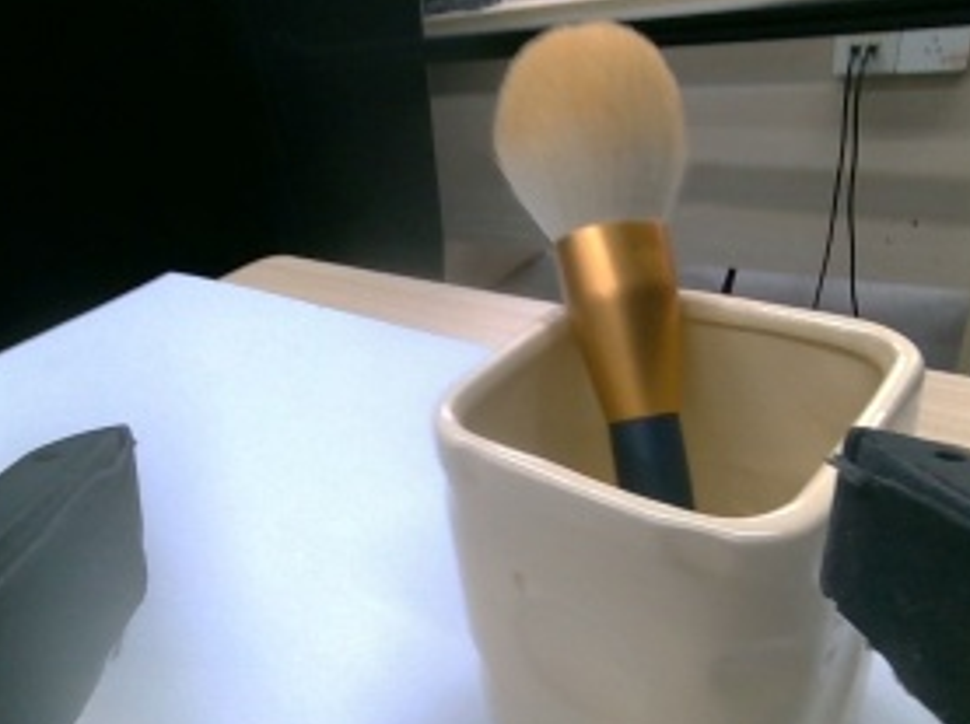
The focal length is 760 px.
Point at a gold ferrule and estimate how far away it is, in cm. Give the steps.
Position in the image: (621, 285)
Endpoints: (610, 226), (642, 416)
Size in the image = sqrt((642 - 610)^2 + (416 - 226)^2) = 193 px
Real size: about 4.4 cm
Depth = focal length * real size / size in the image = 760 * 4.4 / 193 = 17.3 cm
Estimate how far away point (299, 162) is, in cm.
150.4
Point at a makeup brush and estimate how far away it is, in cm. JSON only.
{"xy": [590, 120], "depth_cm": 16.6}
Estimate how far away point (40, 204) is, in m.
1.196
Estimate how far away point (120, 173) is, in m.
1.298
